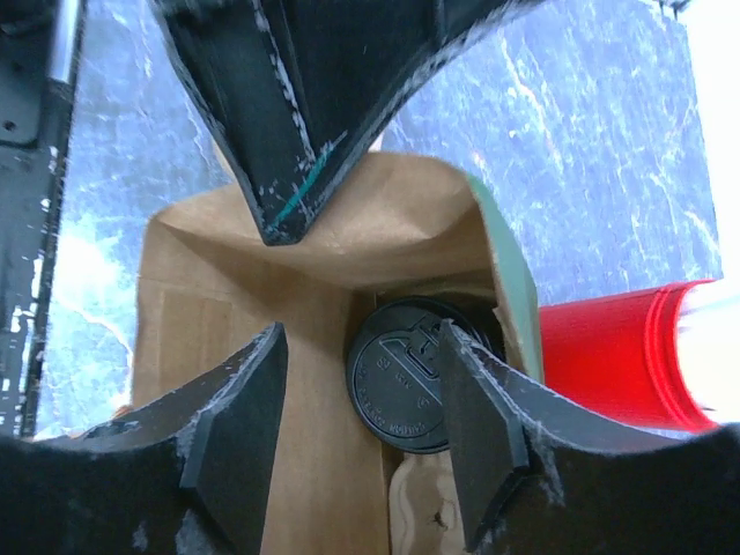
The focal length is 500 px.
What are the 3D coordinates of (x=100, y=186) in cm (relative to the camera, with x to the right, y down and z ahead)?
(-18.0, -6.1, 33.1)

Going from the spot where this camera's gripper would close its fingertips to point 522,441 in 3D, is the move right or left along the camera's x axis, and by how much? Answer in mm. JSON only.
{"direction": "right", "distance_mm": 26}

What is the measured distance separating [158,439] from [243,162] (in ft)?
0.31

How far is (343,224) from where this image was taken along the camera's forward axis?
17.2 cm

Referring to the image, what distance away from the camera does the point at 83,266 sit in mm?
318

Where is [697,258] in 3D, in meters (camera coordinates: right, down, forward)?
(0.393, -0.023, 0.597)

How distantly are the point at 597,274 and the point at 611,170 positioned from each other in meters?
0.13

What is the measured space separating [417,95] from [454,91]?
4.3 centimetres

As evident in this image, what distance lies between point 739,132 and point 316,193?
0.71 meters

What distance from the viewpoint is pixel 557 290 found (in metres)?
0.49

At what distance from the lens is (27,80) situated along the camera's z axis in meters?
0.32

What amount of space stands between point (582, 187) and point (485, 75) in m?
0.16

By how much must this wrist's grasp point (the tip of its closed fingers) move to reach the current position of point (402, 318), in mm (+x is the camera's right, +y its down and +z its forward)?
(22, 7, 145)

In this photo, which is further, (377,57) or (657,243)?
(657,243)

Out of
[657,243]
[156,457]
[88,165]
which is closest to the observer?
[156,457]

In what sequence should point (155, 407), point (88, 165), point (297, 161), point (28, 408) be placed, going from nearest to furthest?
1. point (155, 407)
2. point (297, 161)
3. point (28, 408)
4. point (88, 165)

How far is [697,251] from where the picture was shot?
60.0 cm

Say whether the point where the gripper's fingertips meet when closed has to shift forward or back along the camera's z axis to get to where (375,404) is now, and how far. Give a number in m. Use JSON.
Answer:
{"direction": "forward", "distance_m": 0.144}

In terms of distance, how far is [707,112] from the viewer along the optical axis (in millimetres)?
663

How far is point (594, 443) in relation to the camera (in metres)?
0.07

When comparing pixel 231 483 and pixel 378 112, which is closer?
pixel 231 483

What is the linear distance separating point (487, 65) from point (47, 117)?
15.40 inches

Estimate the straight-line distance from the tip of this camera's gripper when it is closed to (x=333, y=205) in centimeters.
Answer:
4.6

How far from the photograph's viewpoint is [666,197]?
593 millimetres

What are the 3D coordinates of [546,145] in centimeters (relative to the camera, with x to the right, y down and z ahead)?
(18.3, -13.8, 52.0)

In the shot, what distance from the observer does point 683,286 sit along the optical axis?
1.119 feet

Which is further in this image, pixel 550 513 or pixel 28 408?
pixel 28 408
